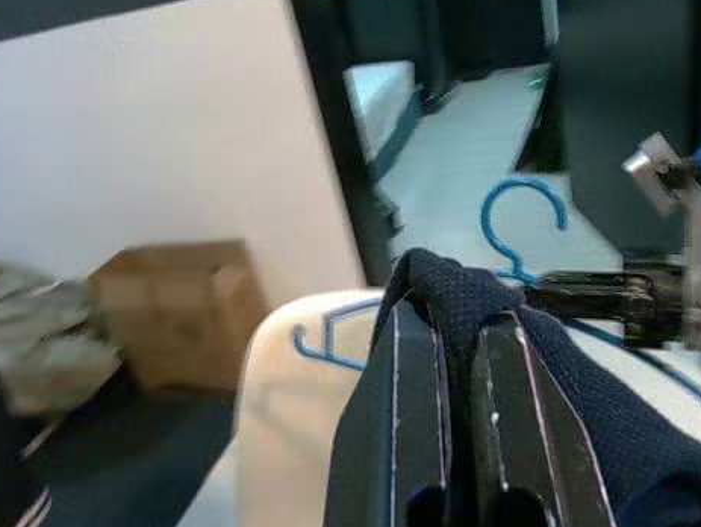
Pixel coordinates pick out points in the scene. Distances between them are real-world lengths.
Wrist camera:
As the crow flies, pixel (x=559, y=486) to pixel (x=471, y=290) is three centimetres.
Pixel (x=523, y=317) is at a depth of ten centimetres.
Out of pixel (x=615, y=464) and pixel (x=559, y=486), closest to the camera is pixel (x=559, y=486).
